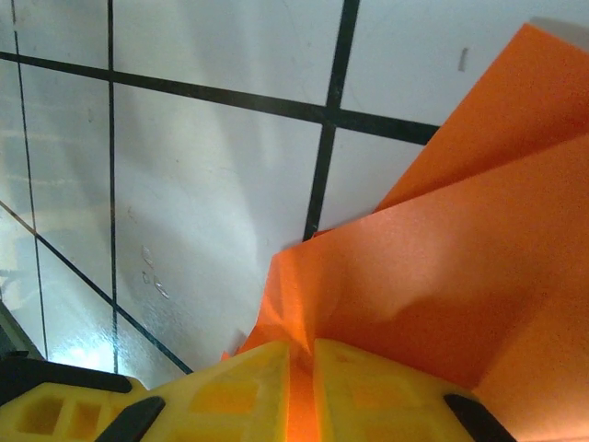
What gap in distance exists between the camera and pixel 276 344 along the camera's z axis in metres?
0.09

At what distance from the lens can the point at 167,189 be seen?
12.4 cm

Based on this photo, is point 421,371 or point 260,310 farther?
point 260,310

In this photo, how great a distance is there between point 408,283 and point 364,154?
0.03 m

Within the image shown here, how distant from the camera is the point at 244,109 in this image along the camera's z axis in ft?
0.31

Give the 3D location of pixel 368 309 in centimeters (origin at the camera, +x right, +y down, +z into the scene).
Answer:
(1.6, 1.8, 7.9)

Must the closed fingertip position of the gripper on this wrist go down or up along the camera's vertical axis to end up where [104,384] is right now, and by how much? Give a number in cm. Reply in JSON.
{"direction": "down", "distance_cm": 1.8}

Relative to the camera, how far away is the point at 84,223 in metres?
0.17

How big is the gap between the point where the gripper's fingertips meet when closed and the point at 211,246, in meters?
0.04

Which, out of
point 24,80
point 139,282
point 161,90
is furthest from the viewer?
point 24,80

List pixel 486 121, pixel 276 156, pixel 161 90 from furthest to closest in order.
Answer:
pixel 161 90 > pixel 276 156 > pixel 486 121

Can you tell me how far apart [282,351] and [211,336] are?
50mm

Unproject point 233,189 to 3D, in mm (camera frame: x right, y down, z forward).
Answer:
(-17, -10, 104)

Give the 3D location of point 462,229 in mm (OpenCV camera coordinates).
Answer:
(30, 1, 64)

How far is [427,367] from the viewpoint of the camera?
0.07m

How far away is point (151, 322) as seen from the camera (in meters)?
0.15

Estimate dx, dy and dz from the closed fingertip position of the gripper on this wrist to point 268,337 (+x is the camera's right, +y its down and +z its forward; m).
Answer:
(-0.009, -0.003, 0.008)

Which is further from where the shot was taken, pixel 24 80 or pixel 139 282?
pixel 24 80

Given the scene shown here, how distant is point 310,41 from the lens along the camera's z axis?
0.08 metres

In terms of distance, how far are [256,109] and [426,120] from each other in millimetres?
44

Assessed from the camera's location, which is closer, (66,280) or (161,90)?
(161,90)

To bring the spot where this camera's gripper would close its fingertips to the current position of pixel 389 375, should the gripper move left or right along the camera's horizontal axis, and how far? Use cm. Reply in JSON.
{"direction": "right", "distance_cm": 1.6}

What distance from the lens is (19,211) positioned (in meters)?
0.23

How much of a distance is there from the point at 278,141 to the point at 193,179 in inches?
1.46

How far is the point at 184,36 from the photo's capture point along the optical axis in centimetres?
10.6

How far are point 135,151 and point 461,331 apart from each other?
12.1 centimetres

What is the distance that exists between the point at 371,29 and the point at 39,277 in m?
0.26
